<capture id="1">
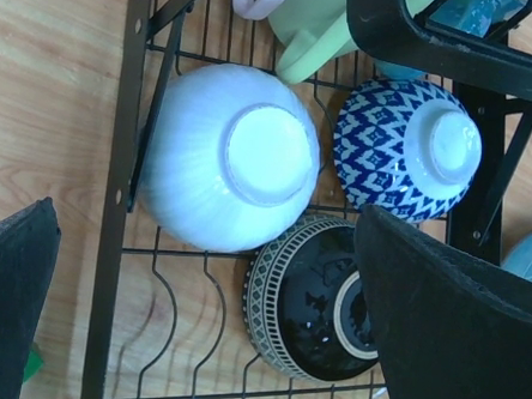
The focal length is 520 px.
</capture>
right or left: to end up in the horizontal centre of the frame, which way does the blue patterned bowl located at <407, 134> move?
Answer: left
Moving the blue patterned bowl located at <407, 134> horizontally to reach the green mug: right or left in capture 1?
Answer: left
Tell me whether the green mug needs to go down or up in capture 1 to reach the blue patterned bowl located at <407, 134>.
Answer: down
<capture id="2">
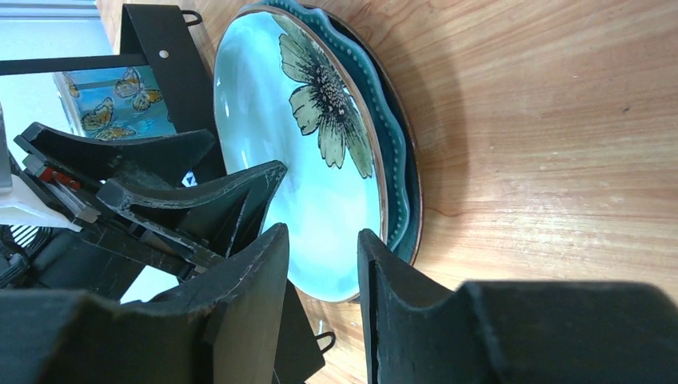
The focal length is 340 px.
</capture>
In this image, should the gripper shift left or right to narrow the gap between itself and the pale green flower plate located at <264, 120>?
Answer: left
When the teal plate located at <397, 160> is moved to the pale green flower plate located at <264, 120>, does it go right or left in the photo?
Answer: left
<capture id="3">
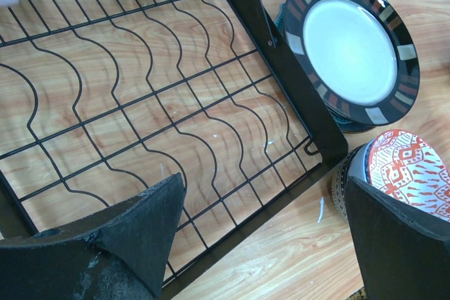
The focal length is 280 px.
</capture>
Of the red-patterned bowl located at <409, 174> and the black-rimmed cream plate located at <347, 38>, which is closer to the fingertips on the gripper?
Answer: red-patterned bowl
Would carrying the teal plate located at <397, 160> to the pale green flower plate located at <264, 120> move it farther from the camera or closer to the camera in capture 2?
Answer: farther
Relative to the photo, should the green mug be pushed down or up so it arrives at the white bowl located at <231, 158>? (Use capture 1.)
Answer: down
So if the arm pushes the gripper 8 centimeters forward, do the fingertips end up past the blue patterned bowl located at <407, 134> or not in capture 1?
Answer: No
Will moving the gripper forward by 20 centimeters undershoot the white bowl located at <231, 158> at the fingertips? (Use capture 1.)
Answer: No
